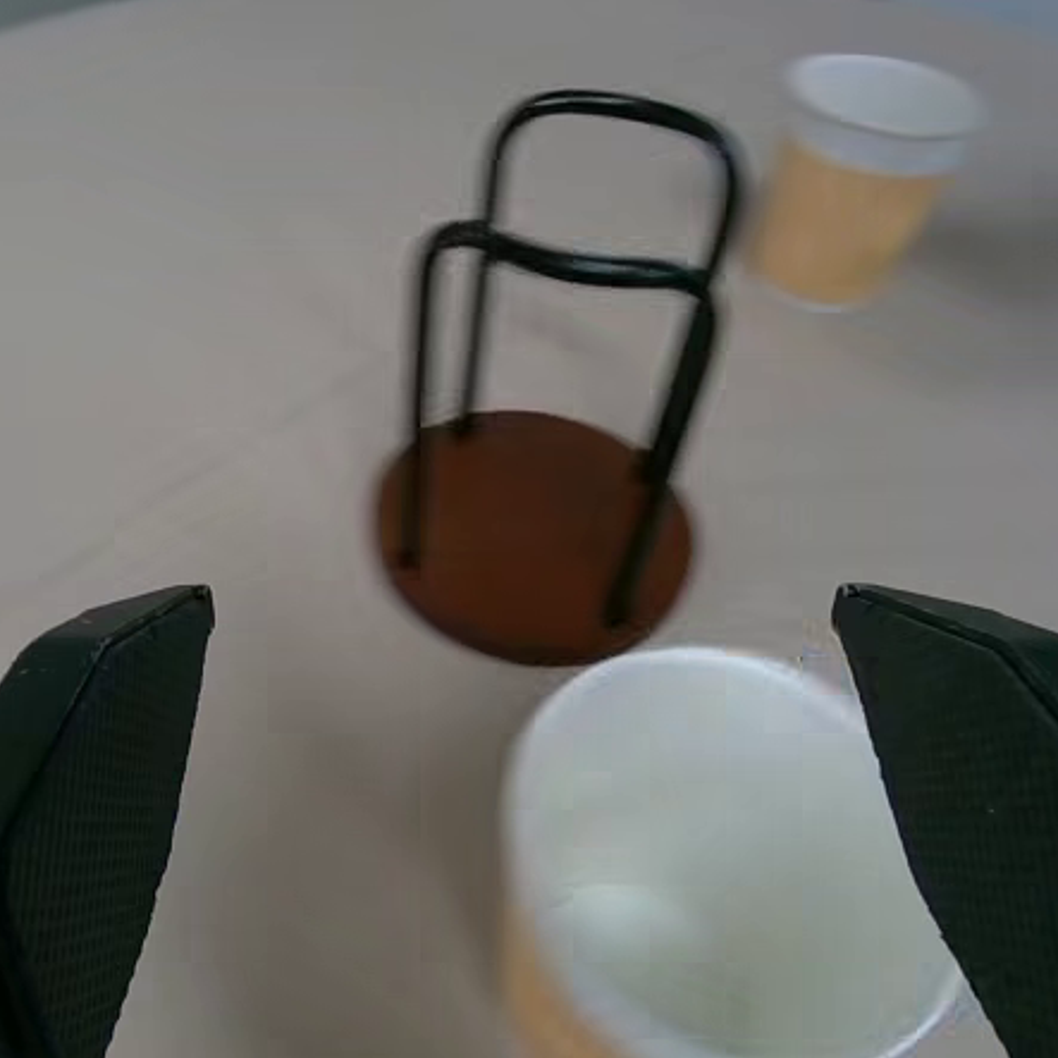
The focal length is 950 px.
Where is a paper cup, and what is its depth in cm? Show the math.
Pixel: (880, 130)
Edges: (776, 166), (935, 199)
Apparent span = sqrt((935 - 776)^2 + (199 - 166)^2) = 162 px
True span ≈ 6.2 cm
Depth = focal length * true span / apparent span = 950 * 6.2 / 162 = 36.4 cm
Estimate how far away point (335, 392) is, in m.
0.359
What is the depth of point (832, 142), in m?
0.351
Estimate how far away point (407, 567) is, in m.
0.297
